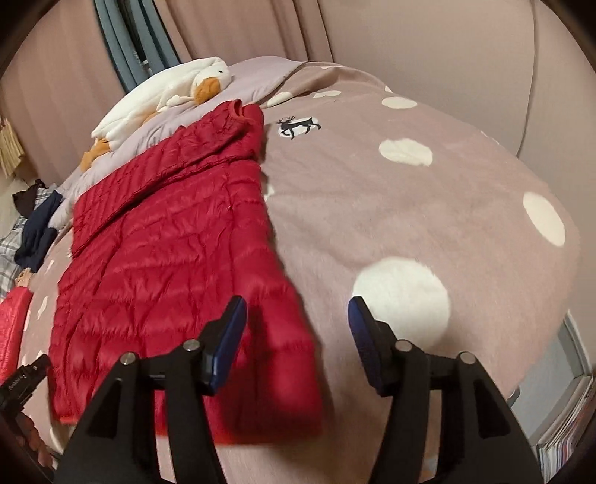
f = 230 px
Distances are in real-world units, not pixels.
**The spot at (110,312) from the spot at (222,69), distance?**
I get 0.854 m.

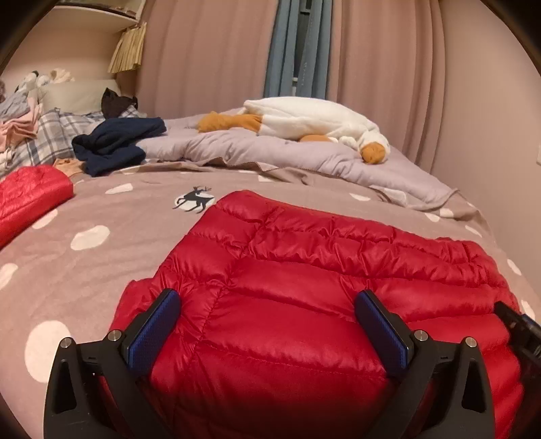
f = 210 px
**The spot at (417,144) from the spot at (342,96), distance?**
I get 0.645 m.

